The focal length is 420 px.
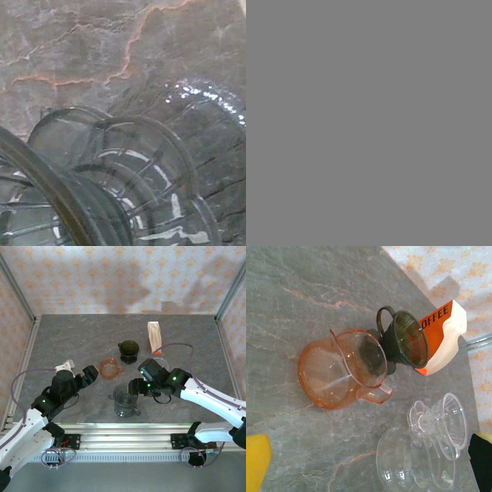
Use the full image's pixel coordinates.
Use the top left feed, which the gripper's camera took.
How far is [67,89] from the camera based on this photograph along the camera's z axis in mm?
290

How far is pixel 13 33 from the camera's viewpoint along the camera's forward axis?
30.8 centimetres

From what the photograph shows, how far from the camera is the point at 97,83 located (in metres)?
0.277

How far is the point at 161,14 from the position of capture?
0.815 feet

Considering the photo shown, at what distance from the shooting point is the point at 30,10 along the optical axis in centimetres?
29.7

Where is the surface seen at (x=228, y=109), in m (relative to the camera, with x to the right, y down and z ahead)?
(0.056, -0.007, 0.219)

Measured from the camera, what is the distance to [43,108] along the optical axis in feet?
0.995

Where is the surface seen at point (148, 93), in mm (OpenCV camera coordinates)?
(16, -18, 258)

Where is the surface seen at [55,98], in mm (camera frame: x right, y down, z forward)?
(-47, -17, 296)

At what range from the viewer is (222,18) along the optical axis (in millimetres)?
230

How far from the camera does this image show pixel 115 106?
0.893ft

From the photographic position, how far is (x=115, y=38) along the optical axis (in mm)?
266
